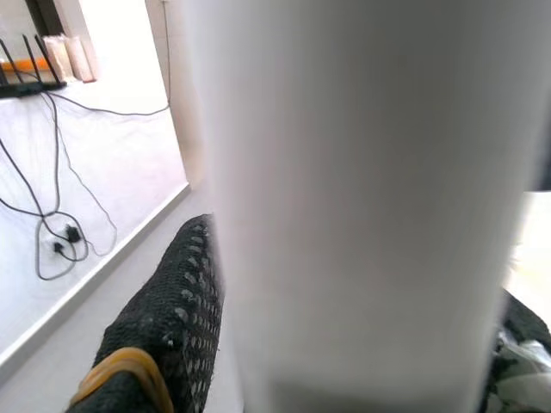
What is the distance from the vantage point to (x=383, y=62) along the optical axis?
7.9cm

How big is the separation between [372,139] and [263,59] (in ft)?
0.110

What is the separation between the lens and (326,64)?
8.0 centimetres

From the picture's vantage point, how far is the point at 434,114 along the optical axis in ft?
0.283

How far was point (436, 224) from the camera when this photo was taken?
0.093 metres

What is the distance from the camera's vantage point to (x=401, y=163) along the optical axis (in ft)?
0.285

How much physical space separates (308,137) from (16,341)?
145.8 centimetres

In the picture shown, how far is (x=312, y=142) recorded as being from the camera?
8.8 centimetres

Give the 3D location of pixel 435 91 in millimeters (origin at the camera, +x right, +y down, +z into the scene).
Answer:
(38, -26, 84)

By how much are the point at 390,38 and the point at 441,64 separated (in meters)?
0.014

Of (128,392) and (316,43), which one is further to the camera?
(128,392)

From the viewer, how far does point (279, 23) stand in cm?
7.9

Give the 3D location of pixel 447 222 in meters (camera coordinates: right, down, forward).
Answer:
(0.046, 0.006, 0.094)

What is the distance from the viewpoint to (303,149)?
0.089 meters

